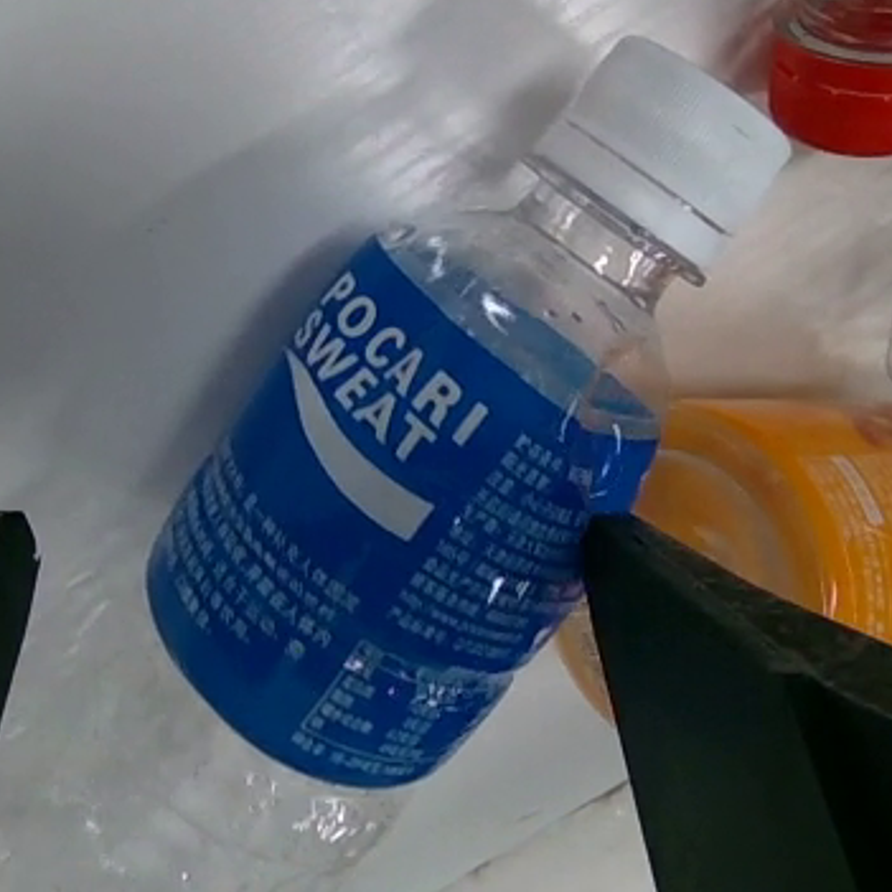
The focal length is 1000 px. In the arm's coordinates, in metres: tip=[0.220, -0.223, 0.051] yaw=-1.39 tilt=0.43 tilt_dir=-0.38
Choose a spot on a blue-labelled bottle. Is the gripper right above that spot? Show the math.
Blue-labelled bottle: at (400, 512)
Spot straight below the gripper: (303, 531)
Gap right in the picture ~ 0.010 m
Gap up in the picture ~ 0.011 m
Picture right, in the arm's axes = (cos(yaw), sin(yaw)) = (cos(-1.39), sin(-1.39)) = (0.180, -0.984)
Picture up, in the arm's axes = (-sin(yaw), cos(yaw)) = (0.984, 0.180)
Move = gap right * picture right + gap up * picture up = 0.010 * (0.180, -0.984) + 0.011 * (0.984, 0.180) = (0.013, -0.008) m
New position = tip + move = (0.220, -0.223) + (0.013, -0.008) = (0.233, -0.231) m
Distance to move = sqrt(0.013**2 + (-0.008)**2) = 0.015 m
Lined up (within 0.02 m)? 0.015 < 0.02, so yes
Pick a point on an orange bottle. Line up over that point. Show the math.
Orange bottle: at (844, 550)
Spot straight below the gripper: (303, 531)
Gap right in the picture ~ 0.079 m
Gap up in the picture ~ -0.003 m
Picture right, in the arm's axes = (cos(yaw), sin(yaw)) = (cos(-1.39), sin(-1.39)) = (0.180, -0.984)
Picture up, in the arm's axes = (-sin(yaw), cos(yaw)) = (0.984, 0.180)
Move = gap right * picture right + gap up * picture up = 0.079 * (0.180, -0.984) + (-0.003) * (0.984, 0.180) = (0.011, -0.078) m
New position = tip + move = (0.220, -0.223) + (0.011, -0.078) = (0.231, -0.301) m
Distance to move = sqrt(0.011**2 + (-0.078)**2) = 0.079 m
Lined up before the move (within 0.02 m)? 0.079 >= 0.02, so no
